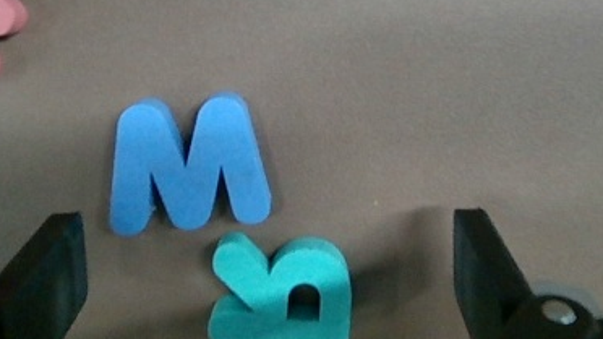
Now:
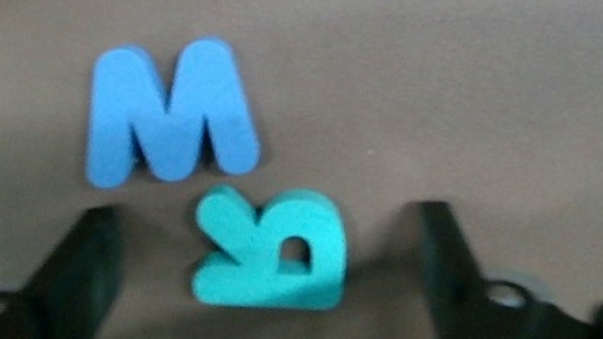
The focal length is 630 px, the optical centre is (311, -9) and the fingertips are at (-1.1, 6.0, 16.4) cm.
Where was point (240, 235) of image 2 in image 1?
[253, 282]
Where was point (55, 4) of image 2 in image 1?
[81, 58]
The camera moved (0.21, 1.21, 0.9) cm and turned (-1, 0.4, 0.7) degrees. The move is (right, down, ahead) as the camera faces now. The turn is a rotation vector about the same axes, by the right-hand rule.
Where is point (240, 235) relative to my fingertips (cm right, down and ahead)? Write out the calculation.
Match in image 1: (253, 282)
Lens distortion: small
Without the rotation = (253, 282) rotated by (1, -0.4, -0.7) degrees = (253, 270)
Disparity in y = 270 − 235 = 35 px
Pixels from centre = 270 − (-9) = 279 px
Depth = (focal length × move down − pixels from centre × move ahead) ÷ disparity = (630 × 1.21 − 279 × 0.9) ÷ 35 = (762.3 − 251.1) ÷ 35 = 511.2 ÷ 35 = 14.6 cm
Right of the camera = (x − centre x) × depth ÷ focal length = (240 − 311) × 14.6 ÷ 630 = -1.6 cm
Down from the camera = (y − centre y) × depth ÷ focal length = (235 − (-9)) × 14.6 ÷ 630 = 5.7 cm
Offset = (right, down, depth) − fingertips = (-1.6, 5.7, 14.6) − (-1.1, 6.0, 16.4) = (-0.5, -0.3, -1.8) cm
Between the fingers? yes
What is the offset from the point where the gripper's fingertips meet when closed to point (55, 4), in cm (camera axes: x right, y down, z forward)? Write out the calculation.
Match in image 1: (81, 58)
Lens distortion: small
Without the rotation = (81, 58) rotated by (1, -0.4, -0.7) degrees = (77, 50)
Disparity in y = 50 − 4 = 46 px
Pixels from centre = 50 − (-9) = 59 px
Depth = (focal length × move down − pixels from centre × move ahead) ÷ disparity = (630 × 1.21 − 59 × 0.9) ÷ 46 = (762.3 − 53.1) ÷ 46 = 709.2 ÷ 46 = 15.4 cm
Right of the camera = (x − centre x) × depth ÷ focal length = (55 − 311) × 15.4 ÷ 630 = -6.3 cm
Down from the camera = (y − centre y) × depth ÷ focal length = (4 − (-9)) × 15.4 ÷ 630 = 0.3 cm
Offset = (right, down, depth) − fingertips = (-6.3, 0.3, 15.4) − (-1.1, 6.0, 16.4) = (-5.2, -5.7, -1.0) cm
Between the fingers? no
